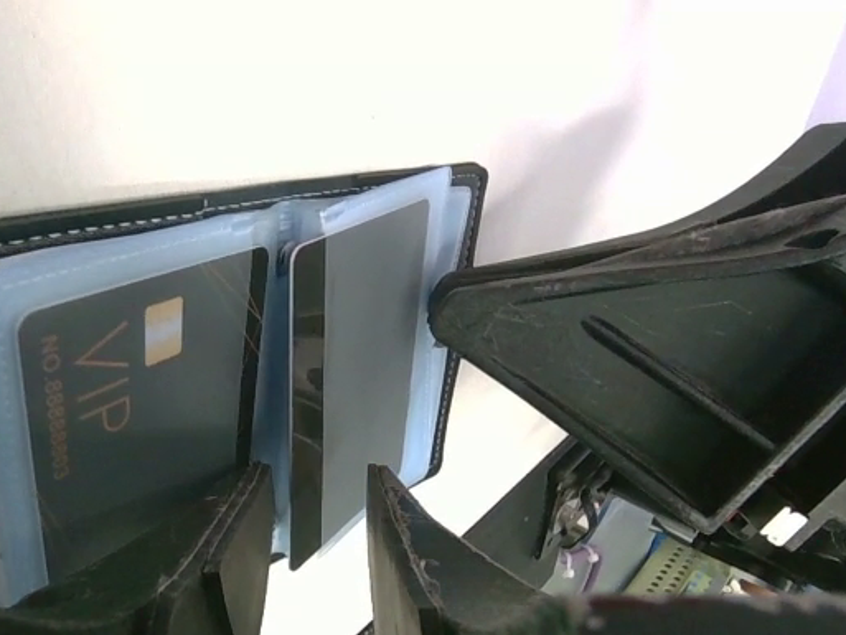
| lateral correction for the black card at pixel 142,368 | Left. |
| the wallet at pixel 61,370 lateral position vs fingertips | Left: 3.8 centimetres. |
